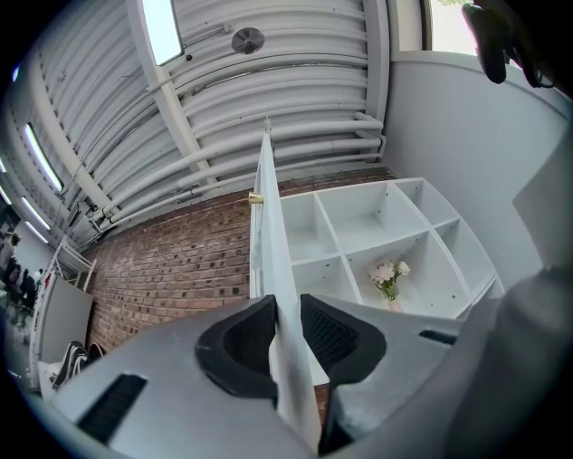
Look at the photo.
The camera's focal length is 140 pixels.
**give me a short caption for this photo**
gripper grasping a white panel by a shelf

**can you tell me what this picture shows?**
a wide-angle view of a gripper pinching a white panel in front of a white cubby shelf with a bunch of flowers in it, with a brick wall and a white corrugated ceiling in the background.

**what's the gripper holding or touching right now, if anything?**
it's holding the edge of a thin white panel between its two black fingertips.

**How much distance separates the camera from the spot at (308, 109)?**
approx. 1.050 meters

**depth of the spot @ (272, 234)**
approx. 0.137 meters

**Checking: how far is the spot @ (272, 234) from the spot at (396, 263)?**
approx. 0.535 meters

